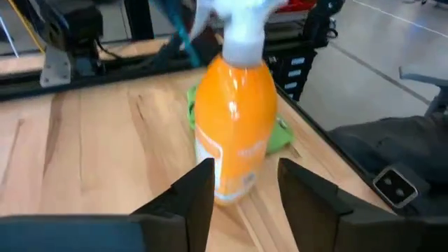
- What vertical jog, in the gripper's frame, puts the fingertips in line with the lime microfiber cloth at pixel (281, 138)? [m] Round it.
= 0.09 down
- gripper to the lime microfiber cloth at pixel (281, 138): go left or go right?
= right
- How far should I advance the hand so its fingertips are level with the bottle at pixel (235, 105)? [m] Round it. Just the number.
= 0.09
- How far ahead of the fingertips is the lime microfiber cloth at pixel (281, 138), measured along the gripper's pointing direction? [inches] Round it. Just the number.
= 10
